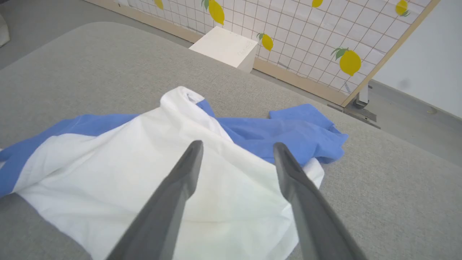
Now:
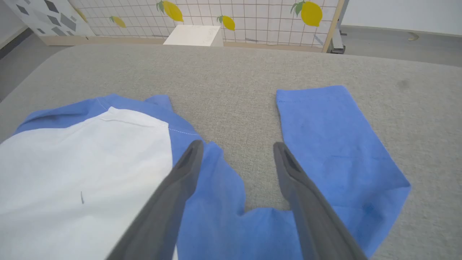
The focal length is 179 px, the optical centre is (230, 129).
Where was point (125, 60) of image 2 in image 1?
[167, 64]
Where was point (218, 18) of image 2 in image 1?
[258, 34]
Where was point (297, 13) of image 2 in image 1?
[337, 57]
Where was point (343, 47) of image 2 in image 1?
[367, 101]
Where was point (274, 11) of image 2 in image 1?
[315, 48]
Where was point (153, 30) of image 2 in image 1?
[190, 22]
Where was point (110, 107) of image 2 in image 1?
moved
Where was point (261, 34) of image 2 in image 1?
[295, 63]
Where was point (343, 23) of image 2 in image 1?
[373, 78]
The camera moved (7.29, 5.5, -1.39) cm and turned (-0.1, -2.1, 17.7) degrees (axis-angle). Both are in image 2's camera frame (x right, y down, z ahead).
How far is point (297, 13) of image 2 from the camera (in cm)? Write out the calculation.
Match in image 1: (337, 57)
Lens distortion: small
Corrected for the turn = (337, 57) rotated by (0.1, 2.1, -17.7) degrees = (318, 24)
Parallax in x = 318 - 297 = 21 px
Pixels from centre = 318 - 230 = 88 px
Depth = (focal length · move right - pixels from centre · move ahead) / parallax = (179 · 7.29 - 88 · (-1.39)) / 21 = (1304.91 - (-122.32)) / 21 = 1427.23 / 21 = 68.0 cm
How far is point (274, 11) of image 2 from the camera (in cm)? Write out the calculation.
Match in image 1: (315, 48)
Lens distortion: small
Corrected for the turn = (315, 48) rotated by (0.1, 2.1, -17.7) degrees = (294, 23)
Parallax in x = 294 - 274 = 20 px
Pixels from centre = 294 - 230 = 64 px
Depth = (focal length · move right - pixels from centre · move ahead) / parallax = (179 · 7.29 - 64 · (-1.39)) / 20 = (1304.91 - (-88.96)) / 20 = 1393.87 / 20 = 69.7 cm
